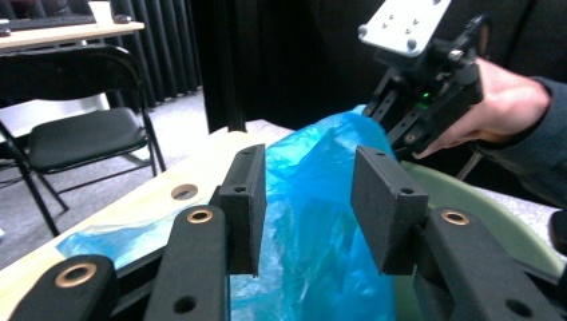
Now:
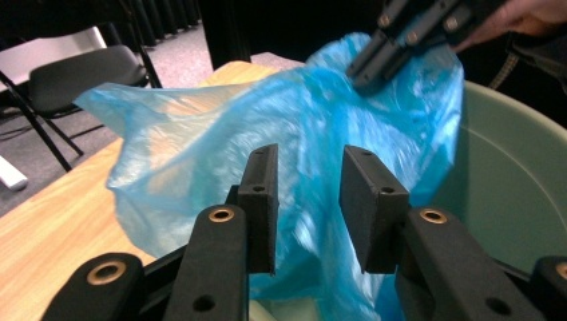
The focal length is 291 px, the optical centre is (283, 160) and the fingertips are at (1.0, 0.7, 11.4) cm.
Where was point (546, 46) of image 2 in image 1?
[505, 149]
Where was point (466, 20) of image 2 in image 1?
[421, 137]
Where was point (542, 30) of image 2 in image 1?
[497, 139]
